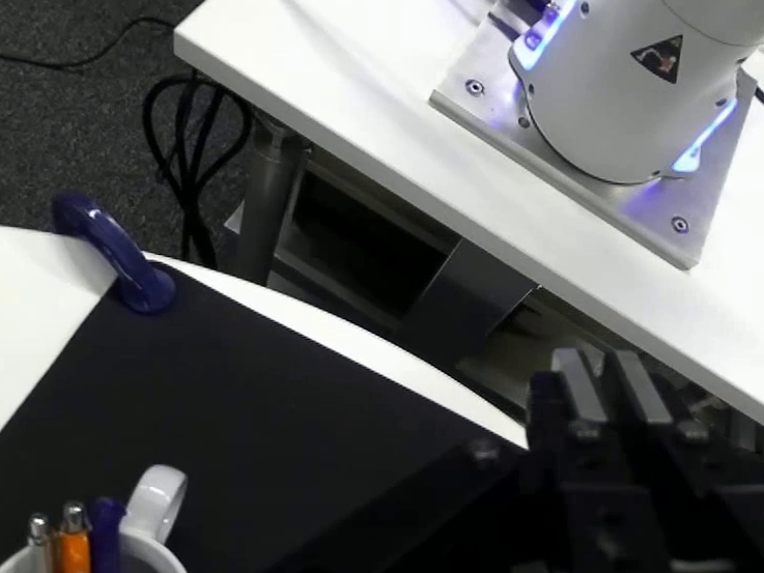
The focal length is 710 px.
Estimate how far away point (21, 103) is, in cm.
123.1
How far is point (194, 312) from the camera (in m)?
0.450
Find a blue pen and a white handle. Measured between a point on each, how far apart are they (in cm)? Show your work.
Blue pen: pixel (107, 511), depth: about 28.6 cm
White handle: pixel (162, 487), depth: about 32.8 cm
Difference across the image: about 0.5 cm
Depth difference = 32.8 - 28.6 = 4.2 cm
Straight-line distance = sqrt(difference across the image^2 + depth difference^2) = sqrt(0.5^2 + 4.2^2) = 4.2 cm
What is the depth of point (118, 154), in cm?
125.2
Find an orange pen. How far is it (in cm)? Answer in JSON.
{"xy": [75, 547], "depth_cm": 28.2}
